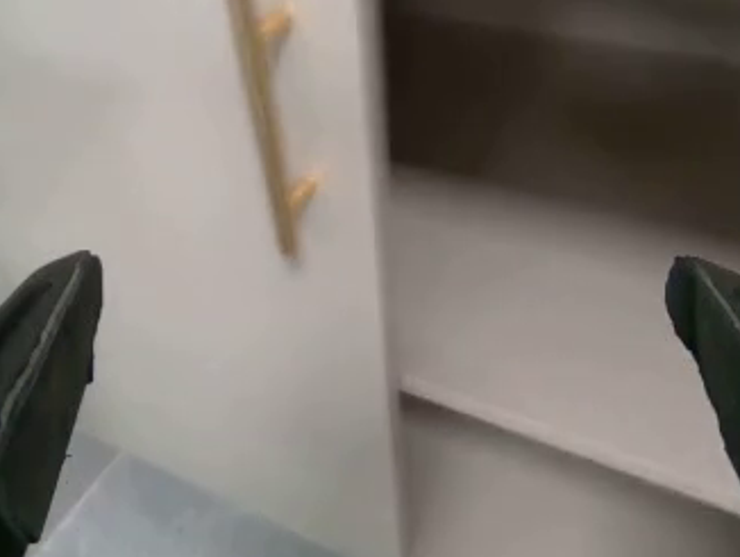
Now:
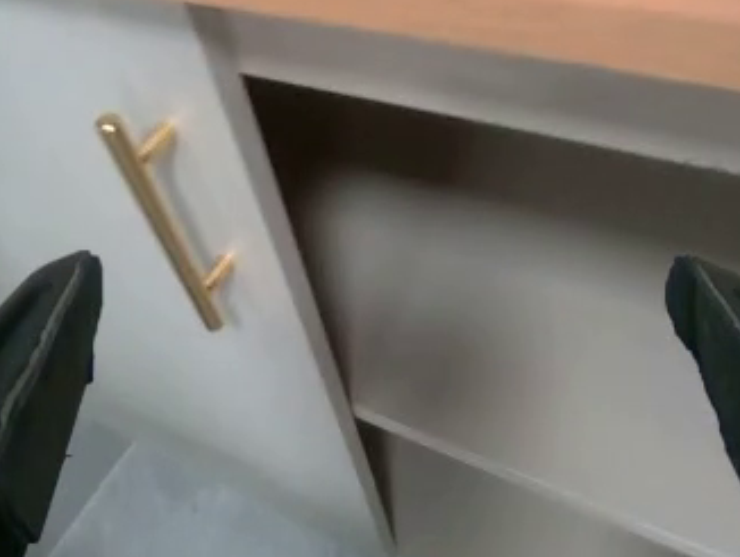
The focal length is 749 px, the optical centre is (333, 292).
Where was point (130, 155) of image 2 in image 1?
[250, 25]
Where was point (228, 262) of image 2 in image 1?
[309, 186]
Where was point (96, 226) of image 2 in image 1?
[156, 160]
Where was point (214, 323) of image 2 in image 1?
[289, 246]
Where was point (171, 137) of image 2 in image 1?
[285, 24]
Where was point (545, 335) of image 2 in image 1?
[592, 314]
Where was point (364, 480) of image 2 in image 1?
[393, 469]
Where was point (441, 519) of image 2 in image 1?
[455, 530]
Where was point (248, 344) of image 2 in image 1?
[301, 297]
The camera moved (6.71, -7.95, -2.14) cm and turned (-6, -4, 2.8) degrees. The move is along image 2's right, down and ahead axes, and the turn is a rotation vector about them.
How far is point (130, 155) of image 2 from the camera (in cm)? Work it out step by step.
Same point in image 1: (250, 25)
Lens distortion: small
Corrected for the turn = (250, 25) rotated by (6, 4, -2.8) degrees = (285, -62)
Parallax in y = -62 - 155 = -217 px
Pixels from centre = -62 - 292 = -354 px
Depth = (focal length * move down - pixels from centre * move ahead) / parallax = (749 * (-7.95) - (-354) * (-2.14)) / (-217) = (-5954.55 - 757.56) / (-217) = -6712.11 / (-217) = 30.9 cm
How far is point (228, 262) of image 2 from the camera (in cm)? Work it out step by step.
Same point in image 1: (309, 186)
Lens distortion: small
Corrected for the turn = (309, 186) rotated by (6, 4, -2.8) degrees = (354, 105)
Parallax in y = 105 - 262 = -157 px
Pixels from centre = 105 - 292 = -187 px
Depth = (focal length * move down - pixels from centre * move ahead) / parallax = (749 * (-7.95) - (-187) * (-2.14)) / (-157) = (-5954.55 - 400.18) / (-157) = -6354.73 / (-157) = 40.5 cm
